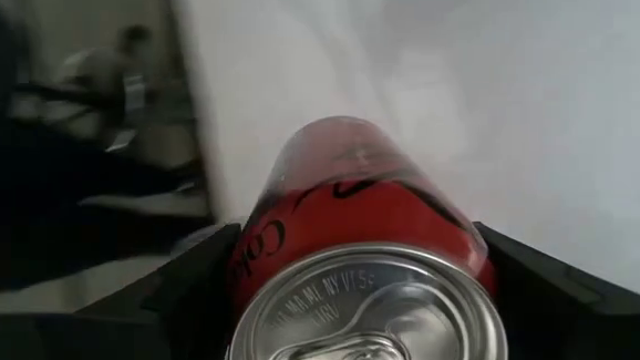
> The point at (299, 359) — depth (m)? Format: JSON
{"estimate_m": 0.071}
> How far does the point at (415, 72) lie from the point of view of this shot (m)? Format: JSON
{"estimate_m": 0.390}
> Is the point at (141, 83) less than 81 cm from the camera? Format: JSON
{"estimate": false}
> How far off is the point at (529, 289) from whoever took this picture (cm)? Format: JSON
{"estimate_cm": 7.3}
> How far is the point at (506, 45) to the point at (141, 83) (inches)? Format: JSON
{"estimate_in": 59.6}
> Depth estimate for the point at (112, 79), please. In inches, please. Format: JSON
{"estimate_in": 60.5}
